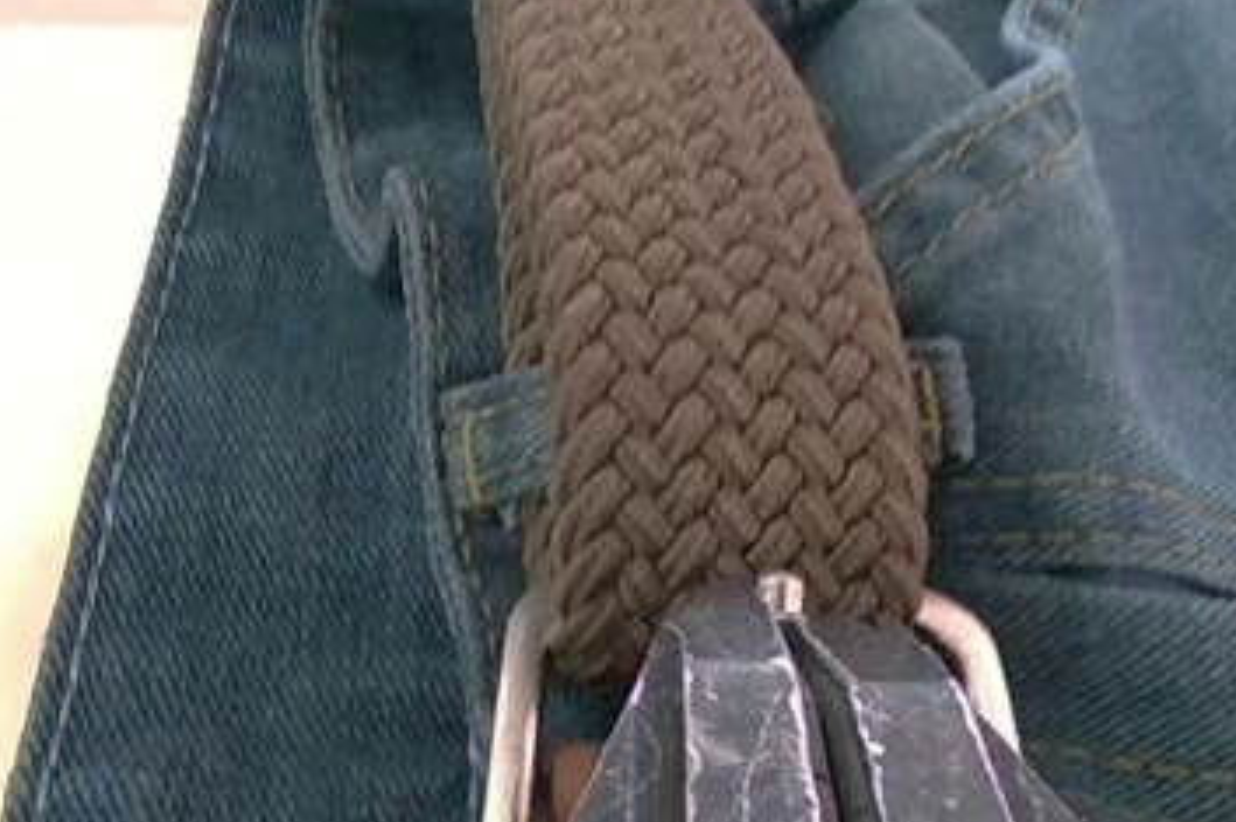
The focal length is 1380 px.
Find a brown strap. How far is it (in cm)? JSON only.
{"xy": [695, 278], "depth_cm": 10.7}
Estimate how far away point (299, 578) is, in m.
0.123
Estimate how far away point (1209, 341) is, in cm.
15.7
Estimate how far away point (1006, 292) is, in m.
0.143
